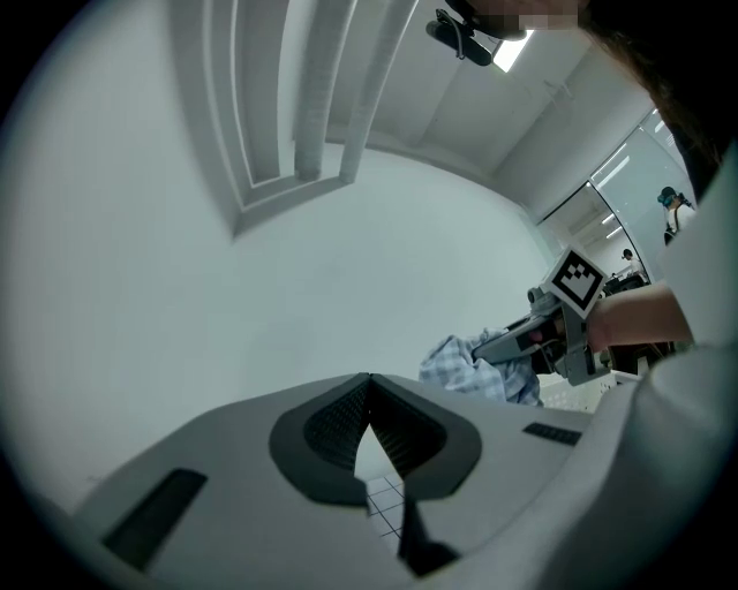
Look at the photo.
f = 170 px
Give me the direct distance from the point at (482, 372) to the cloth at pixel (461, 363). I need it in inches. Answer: Around 1.3 in.
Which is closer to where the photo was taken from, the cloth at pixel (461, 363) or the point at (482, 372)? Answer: The point at (482, 372) is nearer the lens.
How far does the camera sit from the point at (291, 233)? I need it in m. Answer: Maybe 0.632 m.
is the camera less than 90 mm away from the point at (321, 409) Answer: Yes.
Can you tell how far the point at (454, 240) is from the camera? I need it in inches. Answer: Looks like 34.7 in.
